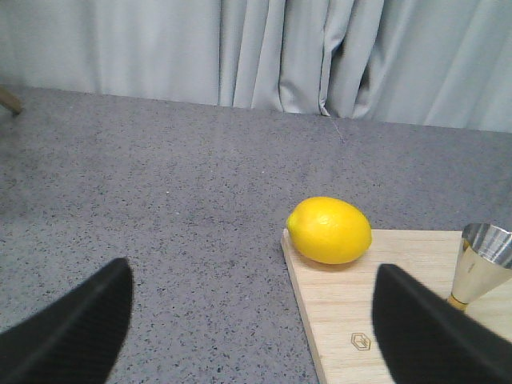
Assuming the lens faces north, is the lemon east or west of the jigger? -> west
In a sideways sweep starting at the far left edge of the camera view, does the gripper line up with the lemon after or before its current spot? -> after
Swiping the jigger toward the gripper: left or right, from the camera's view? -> left
